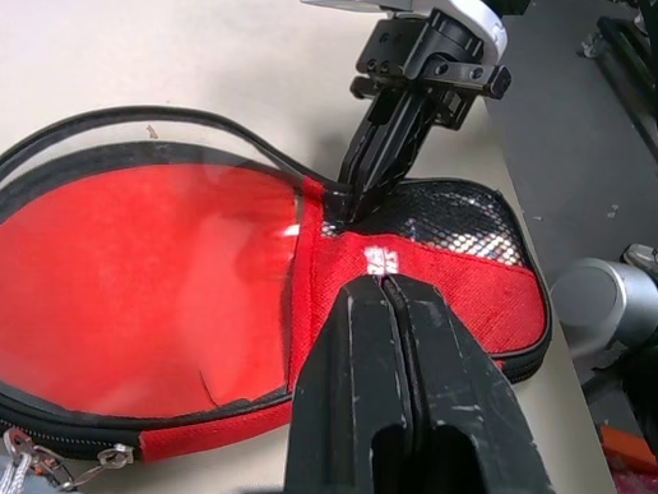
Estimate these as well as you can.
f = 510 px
Query: Camera-to-surface at (300, 79) range? Give it in cm.
Result: 37.0cm
Query: closer one? the surface at (344, 236) / the surface at (63, 291)
Result: the surface at (63, 291)
Query: Distance of the surface at (203, 134) relative to the surface at (356, 402)? Give it in cm.
Result: 25.2cm
Query: Could you estimate how far the surface at (356, 402) is from the camera? Give it in cm.
Result: 6.1cm
